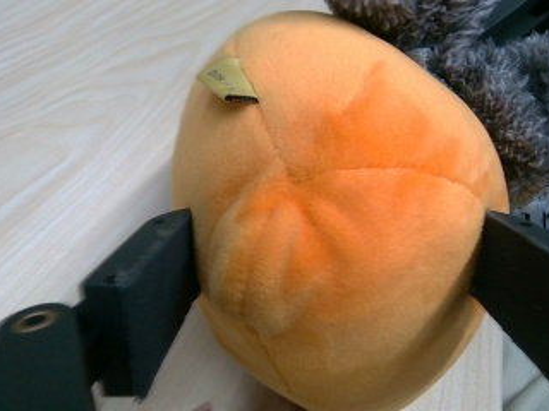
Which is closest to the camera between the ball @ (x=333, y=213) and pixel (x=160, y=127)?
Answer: The ball @ (x=333, y=213) is closer to the camera.
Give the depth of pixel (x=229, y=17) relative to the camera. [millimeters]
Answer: It's 289 millimeters away.
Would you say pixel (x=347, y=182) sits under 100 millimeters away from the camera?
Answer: Yes
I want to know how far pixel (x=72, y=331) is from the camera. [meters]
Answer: Looks like 0.058 meters.
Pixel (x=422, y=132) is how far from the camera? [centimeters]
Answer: Its depth is about 7.9 centimeters.
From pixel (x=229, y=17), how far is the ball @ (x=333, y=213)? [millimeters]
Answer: Approximately 262 millimeters.
